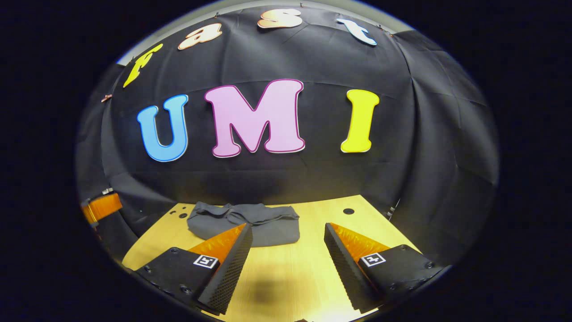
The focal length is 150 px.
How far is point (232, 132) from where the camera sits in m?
0.50

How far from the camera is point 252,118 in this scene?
0.48 m

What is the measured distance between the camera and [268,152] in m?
0.55

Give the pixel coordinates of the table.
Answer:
(290, 281)

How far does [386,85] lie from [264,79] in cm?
57.2

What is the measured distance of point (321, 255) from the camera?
0.36 m

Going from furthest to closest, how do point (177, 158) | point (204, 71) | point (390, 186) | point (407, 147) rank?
point (390, 186)
point (407, 147)
point (177, 158)
point (204, 71)

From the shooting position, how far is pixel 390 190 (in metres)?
0.69

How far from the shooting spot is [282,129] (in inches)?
20.04

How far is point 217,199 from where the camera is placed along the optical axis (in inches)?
25.44

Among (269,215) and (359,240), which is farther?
(269,215)

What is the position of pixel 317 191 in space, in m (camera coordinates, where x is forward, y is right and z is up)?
(0.675, 0.149, -0.145)

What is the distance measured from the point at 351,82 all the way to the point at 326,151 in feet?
1.18

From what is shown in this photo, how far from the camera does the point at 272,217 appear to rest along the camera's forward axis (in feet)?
1.88

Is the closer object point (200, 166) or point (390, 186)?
point (200, 166)

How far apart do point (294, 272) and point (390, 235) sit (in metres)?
0.38

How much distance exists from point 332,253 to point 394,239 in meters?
0.48

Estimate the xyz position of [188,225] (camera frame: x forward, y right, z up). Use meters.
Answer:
(0.446, -0.412, -0.290)
